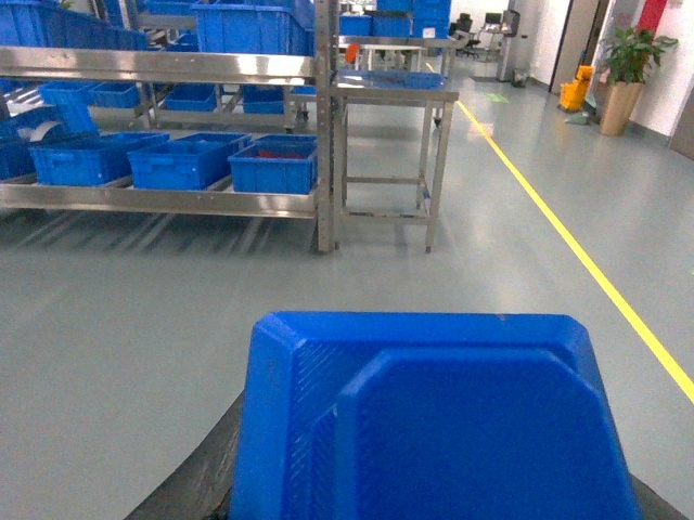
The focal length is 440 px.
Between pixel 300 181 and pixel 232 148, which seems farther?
pixel 232 148

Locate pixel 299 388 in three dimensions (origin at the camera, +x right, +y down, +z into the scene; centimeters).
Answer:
(-0.9, 1.8, 6.7)

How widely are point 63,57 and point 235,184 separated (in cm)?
75.7

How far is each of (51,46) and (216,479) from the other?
6.965 feet

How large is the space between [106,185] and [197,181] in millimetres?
413

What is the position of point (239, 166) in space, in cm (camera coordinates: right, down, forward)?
(-50.5, -45.3, 188.1)

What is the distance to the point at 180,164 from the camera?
190.4 centimetres

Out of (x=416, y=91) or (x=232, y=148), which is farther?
(x=232, y=148)

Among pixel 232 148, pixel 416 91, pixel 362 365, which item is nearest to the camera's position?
pixel 362 365

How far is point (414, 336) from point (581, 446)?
0.089 feet

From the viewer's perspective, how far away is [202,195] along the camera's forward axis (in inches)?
75.12

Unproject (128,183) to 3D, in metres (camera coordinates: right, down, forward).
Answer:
(-1.065, -0.412, 2.038)

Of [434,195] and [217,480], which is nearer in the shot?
[217,480]

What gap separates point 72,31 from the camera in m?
1.745

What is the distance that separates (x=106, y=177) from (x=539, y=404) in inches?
90.93

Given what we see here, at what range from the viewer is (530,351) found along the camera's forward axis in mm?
63

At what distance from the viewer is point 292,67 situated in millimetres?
1621

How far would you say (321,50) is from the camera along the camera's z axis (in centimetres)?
170.4

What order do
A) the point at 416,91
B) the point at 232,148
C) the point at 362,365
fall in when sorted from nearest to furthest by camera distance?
the point at 362,365, the point at 416,91, the point at 232,148

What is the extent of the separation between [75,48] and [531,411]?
2.257 m

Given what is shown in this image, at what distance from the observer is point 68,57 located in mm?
1617

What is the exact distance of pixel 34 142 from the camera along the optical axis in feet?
7.033

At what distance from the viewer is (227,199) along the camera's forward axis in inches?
75.35
